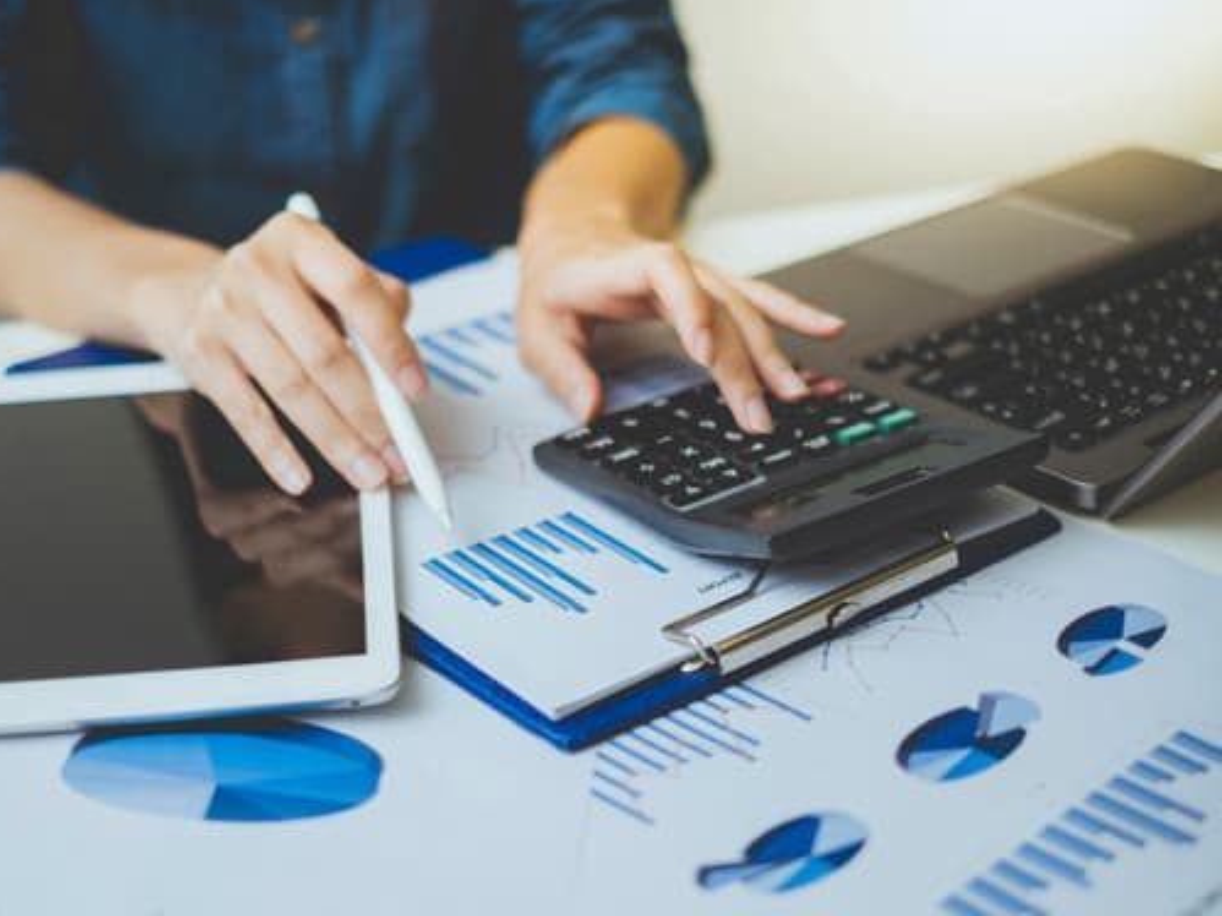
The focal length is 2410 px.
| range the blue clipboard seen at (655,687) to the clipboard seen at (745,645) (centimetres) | 3.5 |
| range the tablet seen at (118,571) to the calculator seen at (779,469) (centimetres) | 23.2 |
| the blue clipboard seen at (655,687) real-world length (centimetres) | 30.7 |
